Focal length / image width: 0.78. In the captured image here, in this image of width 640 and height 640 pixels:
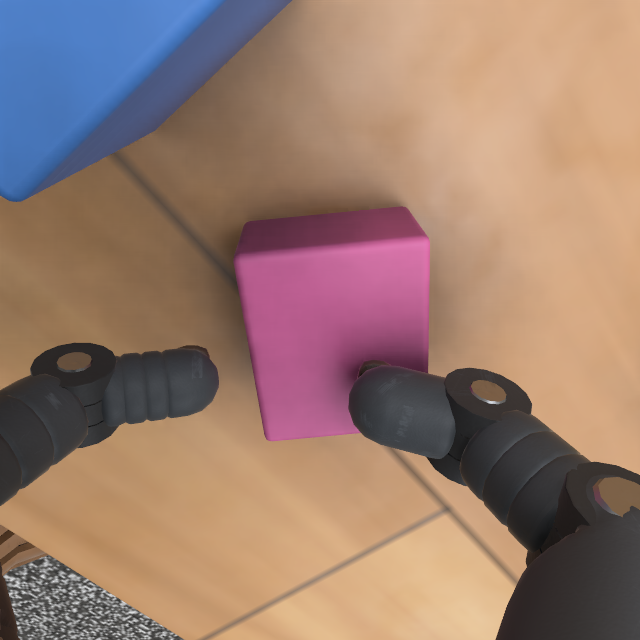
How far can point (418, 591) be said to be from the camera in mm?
215

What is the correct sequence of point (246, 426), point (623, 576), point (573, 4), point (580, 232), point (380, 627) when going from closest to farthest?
point (623, 576)
point (573, 4)
point (580, 232)
point (246, 426)
point (380, 627)

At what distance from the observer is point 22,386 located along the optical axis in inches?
3.74

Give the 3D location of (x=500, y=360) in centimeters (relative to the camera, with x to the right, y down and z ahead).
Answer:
(5.8, 1.3, 16.2)

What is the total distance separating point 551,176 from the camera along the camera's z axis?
5.33 inches

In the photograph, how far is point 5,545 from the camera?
72.9cm

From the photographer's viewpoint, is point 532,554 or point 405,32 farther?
point 405,32

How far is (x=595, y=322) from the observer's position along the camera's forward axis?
15.7cm

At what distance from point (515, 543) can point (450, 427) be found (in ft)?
0.413

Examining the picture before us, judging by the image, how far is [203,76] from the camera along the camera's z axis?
4.14 inches

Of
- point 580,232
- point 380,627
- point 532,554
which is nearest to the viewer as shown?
point 532,554

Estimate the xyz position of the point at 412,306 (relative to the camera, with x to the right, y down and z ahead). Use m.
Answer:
(0.022, -0.003, 0.121)

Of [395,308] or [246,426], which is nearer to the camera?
[395,308]

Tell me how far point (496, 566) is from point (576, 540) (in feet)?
0.490

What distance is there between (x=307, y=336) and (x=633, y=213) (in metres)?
0.098

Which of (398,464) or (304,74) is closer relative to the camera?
(304,74)

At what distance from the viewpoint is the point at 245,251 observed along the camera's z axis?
4.52 inches

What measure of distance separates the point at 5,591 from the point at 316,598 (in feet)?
0.562

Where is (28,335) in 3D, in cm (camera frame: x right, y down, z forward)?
(-8.7, 0.5, 15.2)

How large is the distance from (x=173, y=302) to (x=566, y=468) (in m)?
0.109

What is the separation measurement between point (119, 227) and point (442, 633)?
8.66 inches

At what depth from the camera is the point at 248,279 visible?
11.6 cm

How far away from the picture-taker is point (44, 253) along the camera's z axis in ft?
0.459
